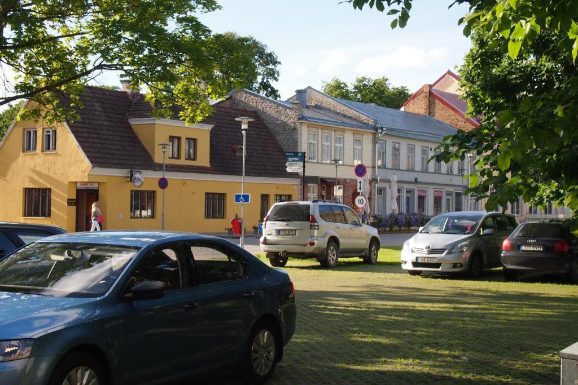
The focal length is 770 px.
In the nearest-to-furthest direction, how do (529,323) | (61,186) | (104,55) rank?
(529,323) < (104,55) < (61,186)

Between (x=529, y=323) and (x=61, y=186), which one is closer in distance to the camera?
(x=529, y=323)

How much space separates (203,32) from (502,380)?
14991 millimetres

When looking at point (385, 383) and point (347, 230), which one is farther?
point (347, 230)

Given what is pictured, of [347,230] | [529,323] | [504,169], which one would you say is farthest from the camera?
[347,230]

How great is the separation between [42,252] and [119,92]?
38.6 meters

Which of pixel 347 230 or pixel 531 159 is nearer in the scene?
pixel 531 159

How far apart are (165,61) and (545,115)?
41.7 ft

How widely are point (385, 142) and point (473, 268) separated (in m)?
37.1

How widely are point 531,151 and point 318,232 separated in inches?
459

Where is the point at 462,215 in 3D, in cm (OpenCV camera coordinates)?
(473, 62, 2097)

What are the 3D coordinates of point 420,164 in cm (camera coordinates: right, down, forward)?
(1039, -223, 6072)

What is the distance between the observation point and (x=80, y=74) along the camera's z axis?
19.7 meters

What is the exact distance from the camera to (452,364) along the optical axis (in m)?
8.84

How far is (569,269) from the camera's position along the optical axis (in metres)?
18.4

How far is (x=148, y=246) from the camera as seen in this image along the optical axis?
667 centimetres

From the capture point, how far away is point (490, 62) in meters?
28.0

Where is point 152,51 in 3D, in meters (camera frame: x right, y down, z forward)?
(-3.46, -3.58, 19.44)

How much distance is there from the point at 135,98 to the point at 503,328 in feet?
117

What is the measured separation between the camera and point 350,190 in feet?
178

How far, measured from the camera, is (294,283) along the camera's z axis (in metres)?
17.8

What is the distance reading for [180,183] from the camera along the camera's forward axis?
4231cm

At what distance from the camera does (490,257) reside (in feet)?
67.5
